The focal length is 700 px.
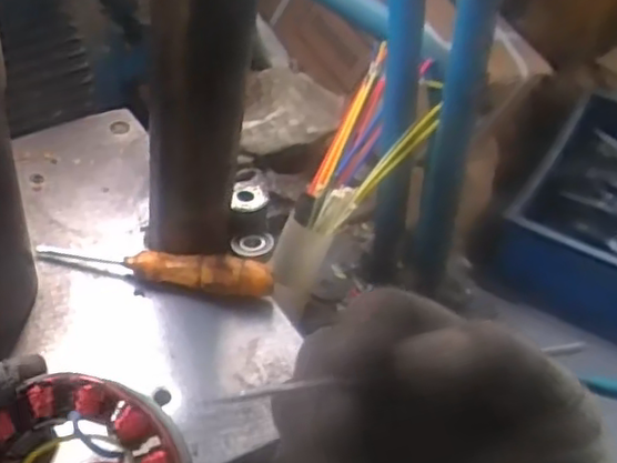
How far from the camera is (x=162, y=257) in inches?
20.59

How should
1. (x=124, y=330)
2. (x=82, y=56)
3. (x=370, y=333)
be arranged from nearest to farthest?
(x=370, y=333) → (x=124, y=330) → (x=82, y=56)

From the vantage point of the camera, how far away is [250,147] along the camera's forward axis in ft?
2.412

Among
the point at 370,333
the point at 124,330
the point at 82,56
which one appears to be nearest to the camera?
the point at 370,333

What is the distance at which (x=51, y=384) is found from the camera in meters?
0.239

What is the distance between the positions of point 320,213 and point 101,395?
0.393 m

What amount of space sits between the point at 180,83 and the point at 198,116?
0.089ft

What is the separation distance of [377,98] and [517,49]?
49.1 cm

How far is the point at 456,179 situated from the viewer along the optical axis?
57.4 centimetres

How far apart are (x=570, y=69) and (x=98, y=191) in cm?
90.7

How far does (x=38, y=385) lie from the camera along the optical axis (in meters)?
0.235

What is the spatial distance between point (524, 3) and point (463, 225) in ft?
1.051

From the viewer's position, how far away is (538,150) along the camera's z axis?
1.260 meters

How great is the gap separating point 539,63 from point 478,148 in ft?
0.451

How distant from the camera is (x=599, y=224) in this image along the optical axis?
1.220 meters

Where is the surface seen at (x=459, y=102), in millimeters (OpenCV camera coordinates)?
(95, -85, 532)

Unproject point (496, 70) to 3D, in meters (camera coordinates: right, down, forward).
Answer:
(0.232, -0.207, 1.050)

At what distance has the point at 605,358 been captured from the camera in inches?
45.56

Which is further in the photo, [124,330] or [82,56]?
[82,56]

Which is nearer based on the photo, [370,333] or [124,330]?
[370,333]

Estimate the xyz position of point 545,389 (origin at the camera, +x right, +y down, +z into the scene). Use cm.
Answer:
(7.3, 5.3, 24.8)

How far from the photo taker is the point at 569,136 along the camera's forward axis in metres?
1.255
